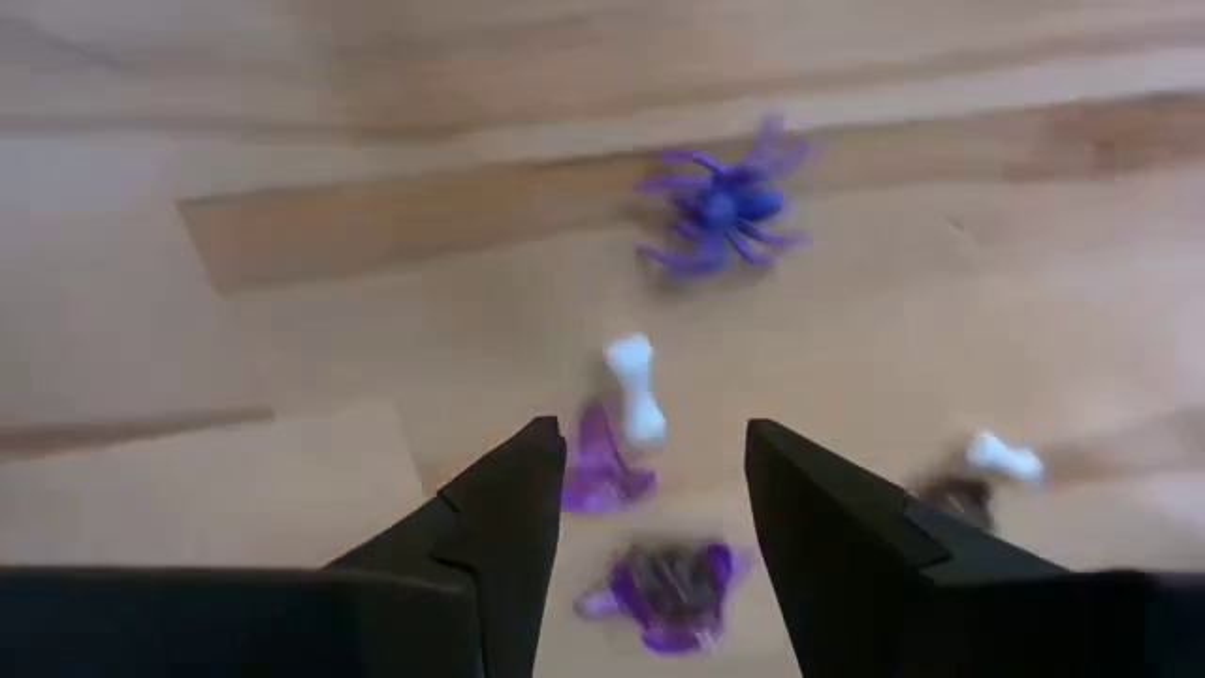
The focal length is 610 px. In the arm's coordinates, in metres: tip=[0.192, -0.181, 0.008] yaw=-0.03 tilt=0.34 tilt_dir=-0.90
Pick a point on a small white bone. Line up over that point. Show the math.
Small white bone: pixel (633, 385)
Going straight down, the gripper lands at: (636, 387)
Gap right in the picture ~ 0.000 m
Gap up in the picture ~ 0.001 m
Picture right, in the arm's axes = (cos(yaw), sin(yaw)) = (cos(-0.03), sin(-0.03)) = (1.000, -0.030)
Picture up, in the arm's axes = (-sin(yaw), cos(yaw)) = (0.030, 1.000)
Move = gap right * picture right + gap up * picture up = 0.000 * (1.000, -0.030) + 0.001 * (0.030, 1.000) = (0.000, 0.001) m
Goal = tip + move = (0.192, -0.181) + (0.000, 0.001) = (0.192, -0.180) m
Length of the move = sqrt(0.000**2 + 0.001**2) = 0.001 m
Lined up already (within 0.02 m)? 0.001 < 0.02, so yes
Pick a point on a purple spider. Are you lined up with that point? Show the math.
Purple spider: pixel (722, 200)
Going straight down, the gripper lands at: (636, 387)
Gap right in the picture ~ 0.015 m
Gap up in the picture ~ 0.038 m
Picture right, in the arm's axes = (cos(yaw), sin(yaw)) = (cos(-0.03), sin(-0.03)) = (1.000, -0.030)
Picture up, in the arm's axes = (-sin(yaw), cos(yaw)) = (0.030, 1.000)
Move = gap right * picture right + gap up * picture up = 0.015 * (1.000, -0.030) + 0.038 * (0.030, 1.000) = (0.016, 0.038) m
Goal = tip + move = (0.192, -0.181) + (0.016, 0.038) = (0.208, -0.143) m
Length of the move = sqrt(0.016**2 + 0.038**2) = 0.041 m
Lined up (within 0.02 m)? 0.041 >= 0.02, so no
